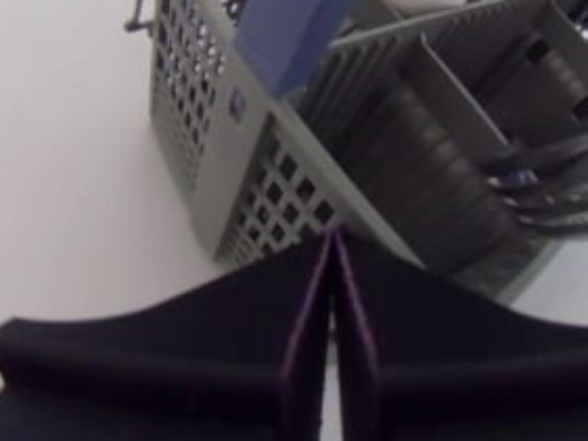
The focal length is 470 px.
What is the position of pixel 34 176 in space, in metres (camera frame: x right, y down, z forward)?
(-0.119, -0.015, 0.195)

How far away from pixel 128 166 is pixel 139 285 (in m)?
0.057

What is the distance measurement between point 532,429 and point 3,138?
23.2cm

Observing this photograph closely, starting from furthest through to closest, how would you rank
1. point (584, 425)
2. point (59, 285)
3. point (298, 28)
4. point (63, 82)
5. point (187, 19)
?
point (63, 82) → point (59, 285) → point (187, 19) → point (298, 28) → point (584, 425)

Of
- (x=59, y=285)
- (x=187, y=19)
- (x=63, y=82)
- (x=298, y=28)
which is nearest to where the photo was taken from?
(x=298, y=28)

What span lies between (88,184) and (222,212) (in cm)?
7.8

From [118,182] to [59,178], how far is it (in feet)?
0.093

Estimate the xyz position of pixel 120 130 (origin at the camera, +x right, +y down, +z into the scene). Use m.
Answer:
(-0.085, -0.041, 0.217)

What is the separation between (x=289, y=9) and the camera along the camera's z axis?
9.2 centimetres

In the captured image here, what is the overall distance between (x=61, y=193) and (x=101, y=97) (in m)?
0.056

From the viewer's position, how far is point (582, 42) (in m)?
0.188

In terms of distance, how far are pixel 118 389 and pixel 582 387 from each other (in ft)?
0.154

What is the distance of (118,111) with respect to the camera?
22.0cm

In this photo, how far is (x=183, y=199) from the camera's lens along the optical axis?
21.3 cm

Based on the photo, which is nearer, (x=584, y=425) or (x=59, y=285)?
(x=584, y=425)

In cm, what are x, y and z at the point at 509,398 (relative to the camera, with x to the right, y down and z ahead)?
(2.1, 1.9, 4.2)

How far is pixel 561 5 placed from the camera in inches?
7.82

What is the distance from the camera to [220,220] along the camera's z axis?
17.0 centimetres

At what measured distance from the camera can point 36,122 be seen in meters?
0.205

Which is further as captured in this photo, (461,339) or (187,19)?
(187,19)

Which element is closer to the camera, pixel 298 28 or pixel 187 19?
pixel 298 28

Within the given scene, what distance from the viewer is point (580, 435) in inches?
1.51

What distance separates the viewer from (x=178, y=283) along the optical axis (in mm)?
198
